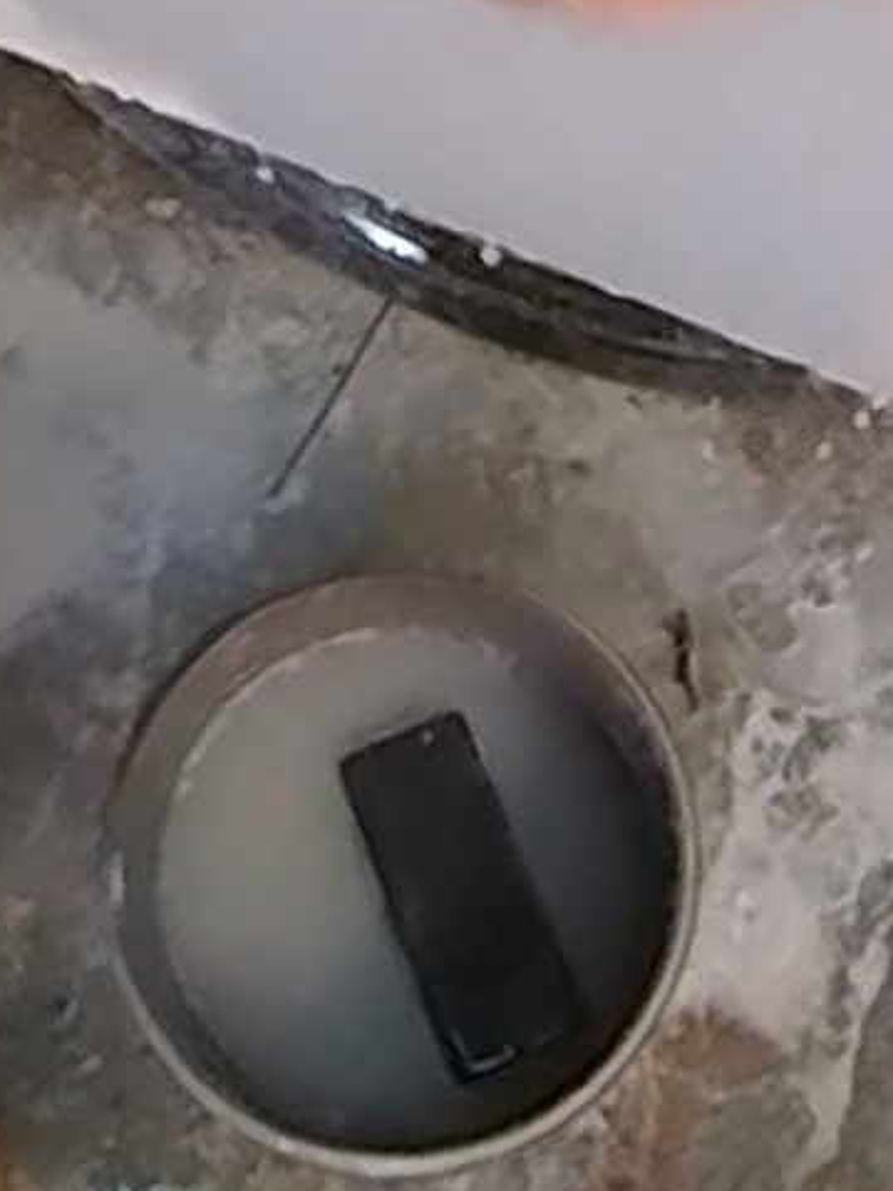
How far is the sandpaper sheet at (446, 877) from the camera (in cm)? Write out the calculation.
Opposite edges: (390, 733), (526, 1059)
True size: about 14.9 cm
Apparent size = sqrt((526 - 390)^2 + (1059 - 733)^2) = 353 px
Focal length: about 1870 px
Distance from the camera = focal length * true size / apparent size = 1870 * 14.9 / 353 = 78.9 cm
